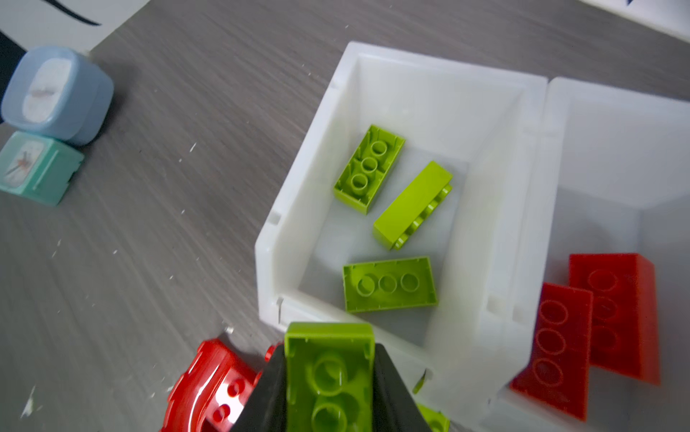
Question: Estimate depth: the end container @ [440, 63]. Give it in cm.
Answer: around 14.8 centimeters

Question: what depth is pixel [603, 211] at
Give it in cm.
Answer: around 18.1 centimeters

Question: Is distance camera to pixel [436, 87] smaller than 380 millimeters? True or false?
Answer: true

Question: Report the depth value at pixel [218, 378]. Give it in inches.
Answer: around 6.8 inches

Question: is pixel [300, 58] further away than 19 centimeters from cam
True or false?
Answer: true

